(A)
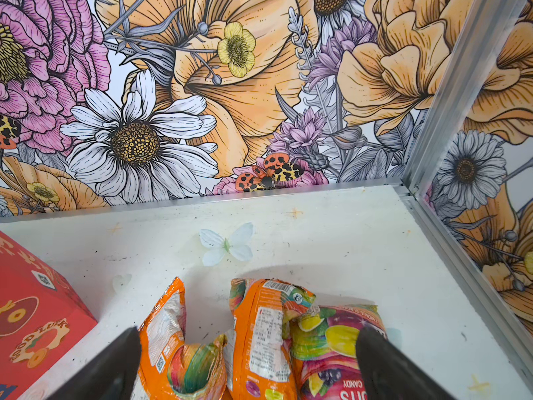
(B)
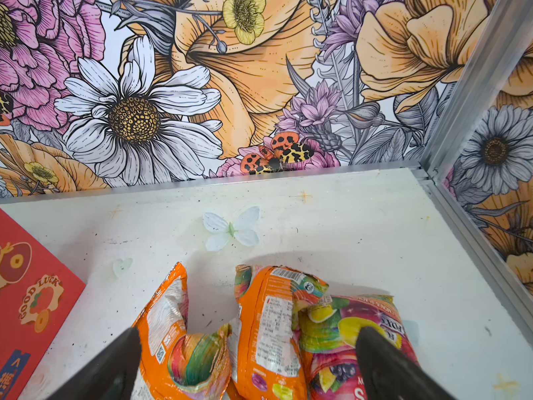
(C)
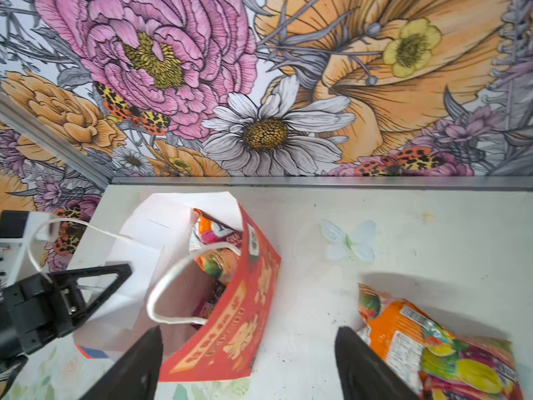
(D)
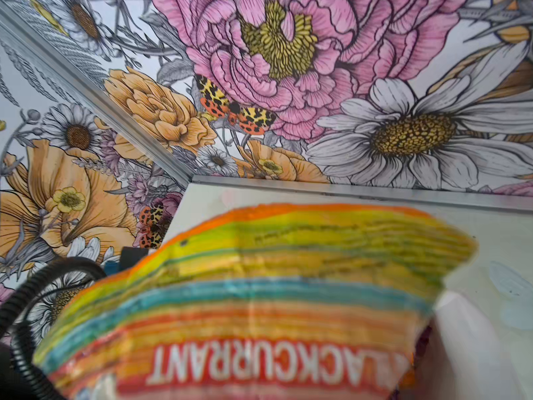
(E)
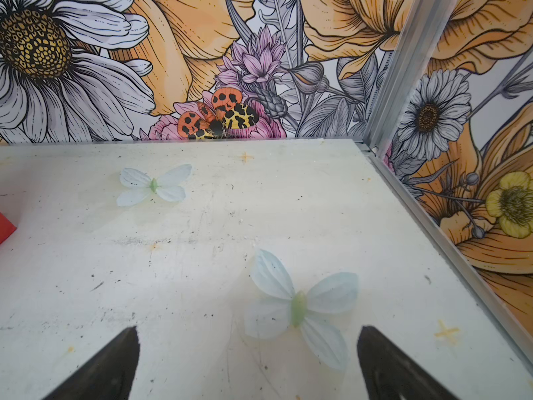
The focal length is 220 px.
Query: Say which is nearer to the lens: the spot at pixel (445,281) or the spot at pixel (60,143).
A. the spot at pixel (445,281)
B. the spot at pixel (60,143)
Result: A. the spot at pixel (445,281)
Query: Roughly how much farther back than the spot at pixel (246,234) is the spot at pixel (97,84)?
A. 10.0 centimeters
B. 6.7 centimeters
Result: A. 10.0 centimeters
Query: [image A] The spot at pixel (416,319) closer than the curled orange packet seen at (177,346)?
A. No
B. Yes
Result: A. No
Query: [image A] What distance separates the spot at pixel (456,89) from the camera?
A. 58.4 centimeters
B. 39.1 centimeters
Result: B. 39.1 centimeters
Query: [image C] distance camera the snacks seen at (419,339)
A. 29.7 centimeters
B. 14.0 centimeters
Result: A. 29.7 centimeters
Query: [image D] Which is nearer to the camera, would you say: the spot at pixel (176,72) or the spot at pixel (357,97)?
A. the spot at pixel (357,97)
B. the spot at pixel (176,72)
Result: A. the spot at pixel (357,97)
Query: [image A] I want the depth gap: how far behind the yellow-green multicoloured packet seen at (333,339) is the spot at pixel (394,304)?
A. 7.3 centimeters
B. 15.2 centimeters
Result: A. 7.3 centimeters
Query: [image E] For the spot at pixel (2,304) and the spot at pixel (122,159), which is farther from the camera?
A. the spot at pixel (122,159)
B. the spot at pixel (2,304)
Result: A. the spot at pixel (122,159)
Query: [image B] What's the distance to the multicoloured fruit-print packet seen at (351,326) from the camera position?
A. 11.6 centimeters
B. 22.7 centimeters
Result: B. 22.7 centimeters
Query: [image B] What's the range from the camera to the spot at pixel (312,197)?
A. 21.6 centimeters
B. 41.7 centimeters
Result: B. 41.7 centimeters
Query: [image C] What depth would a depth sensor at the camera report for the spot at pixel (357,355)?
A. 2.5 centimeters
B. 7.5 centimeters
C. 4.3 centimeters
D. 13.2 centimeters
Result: B. 7.5 centimeters
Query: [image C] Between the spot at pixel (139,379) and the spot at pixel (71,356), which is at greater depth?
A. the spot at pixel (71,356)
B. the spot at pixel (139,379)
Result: A. the spot at pixel (71,356)
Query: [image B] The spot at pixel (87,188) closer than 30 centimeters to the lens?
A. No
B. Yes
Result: A. No
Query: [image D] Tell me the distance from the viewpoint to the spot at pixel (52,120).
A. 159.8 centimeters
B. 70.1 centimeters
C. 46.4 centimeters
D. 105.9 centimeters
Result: C. 46.4 centimeters
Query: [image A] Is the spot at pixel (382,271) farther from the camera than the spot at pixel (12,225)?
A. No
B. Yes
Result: A. No
